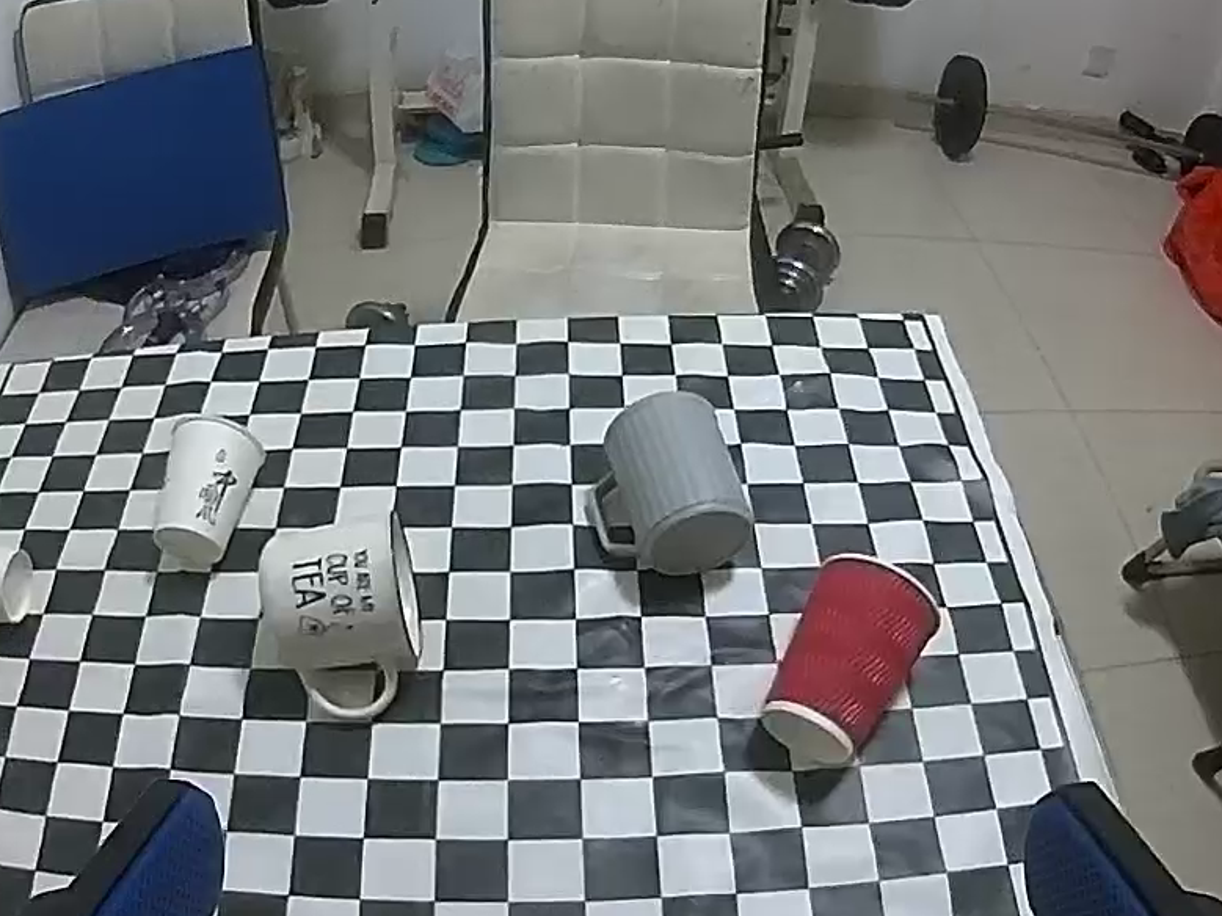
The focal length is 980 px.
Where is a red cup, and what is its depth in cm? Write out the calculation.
Location: (868, 620)
Endpoints: (795, 766), (894, 569)
Size in pixels = √((894 − 795)² + (766 − 569)²) = 220 px
Physical size ≈ 13.8 cm
Depth = focal length × physical size ÷ size in pixels = 980 × 13.8 ÷ 220 = 61.5 cm
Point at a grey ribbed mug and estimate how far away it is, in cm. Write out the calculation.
Location: (669, 505)
Endpoints: (629, 407), (692, 572)
Size in pixels = √((692 − 629)² + (572 − 407)²) = 177 px
Physical size ≈ 12.2 cm
Depth = focal length × physical size ÷ size in pixels = 980 × 12.2 ÷ 177 = 67.5 cm
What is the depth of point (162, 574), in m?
0.657
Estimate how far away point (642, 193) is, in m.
1.411
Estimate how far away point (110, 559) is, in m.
0.663
